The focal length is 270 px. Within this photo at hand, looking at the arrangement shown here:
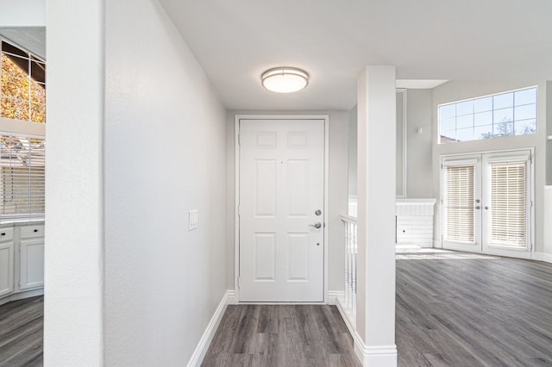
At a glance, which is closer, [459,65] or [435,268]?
[459,65]

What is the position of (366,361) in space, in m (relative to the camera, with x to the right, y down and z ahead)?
(0.67, 1.31, 1.96)

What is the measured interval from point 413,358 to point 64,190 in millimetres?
2554

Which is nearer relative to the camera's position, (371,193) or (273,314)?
(371,193)

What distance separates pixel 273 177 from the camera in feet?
10.3

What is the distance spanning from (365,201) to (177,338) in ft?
5.13

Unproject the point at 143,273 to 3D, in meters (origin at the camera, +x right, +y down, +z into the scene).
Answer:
(-0.59, 0.40, 1.18)

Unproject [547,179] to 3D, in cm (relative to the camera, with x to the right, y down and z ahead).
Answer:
(501, -7, 492)

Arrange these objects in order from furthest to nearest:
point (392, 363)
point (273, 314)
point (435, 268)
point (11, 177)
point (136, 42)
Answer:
point (435, 268) → point (11, 177) → point (273, 314) → point (392, 363) → point (136, 42)

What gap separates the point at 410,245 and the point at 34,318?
6451mm

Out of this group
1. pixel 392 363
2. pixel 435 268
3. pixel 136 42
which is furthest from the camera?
pixel 435 268

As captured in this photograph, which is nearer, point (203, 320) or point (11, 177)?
point (203, 320)

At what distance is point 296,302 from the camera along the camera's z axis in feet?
10.2

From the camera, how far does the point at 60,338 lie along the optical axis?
34.2 inches

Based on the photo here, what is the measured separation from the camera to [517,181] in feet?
17.1

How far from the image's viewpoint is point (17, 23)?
167 centimetres

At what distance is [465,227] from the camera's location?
5.82m

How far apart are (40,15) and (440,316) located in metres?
4.21

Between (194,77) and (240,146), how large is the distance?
1.31 m

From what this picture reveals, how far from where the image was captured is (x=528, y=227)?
508cm

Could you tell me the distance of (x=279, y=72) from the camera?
6.74 feet

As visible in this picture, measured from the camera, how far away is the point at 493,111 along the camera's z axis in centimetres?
562

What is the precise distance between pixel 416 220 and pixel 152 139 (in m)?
6.37
